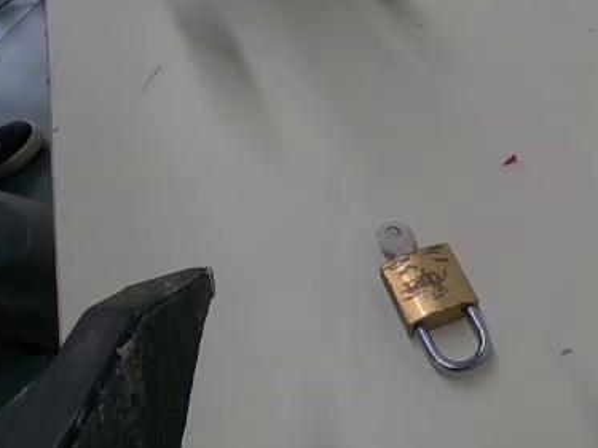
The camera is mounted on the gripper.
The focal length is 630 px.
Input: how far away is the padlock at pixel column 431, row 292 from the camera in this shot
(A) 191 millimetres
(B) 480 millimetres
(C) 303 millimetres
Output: (A)
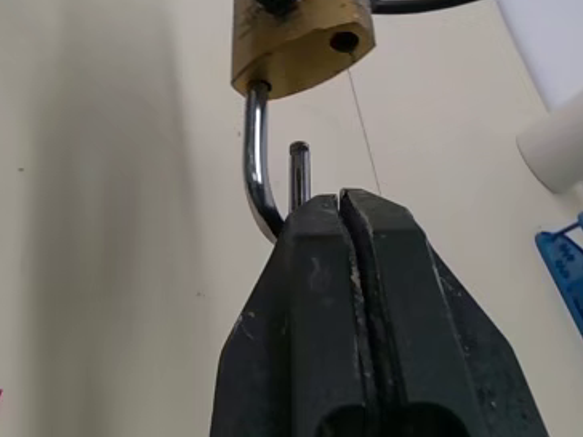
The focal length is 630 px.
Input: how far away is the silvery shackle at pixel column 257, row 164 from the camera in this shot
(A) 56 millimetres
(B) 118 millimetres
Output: (B)
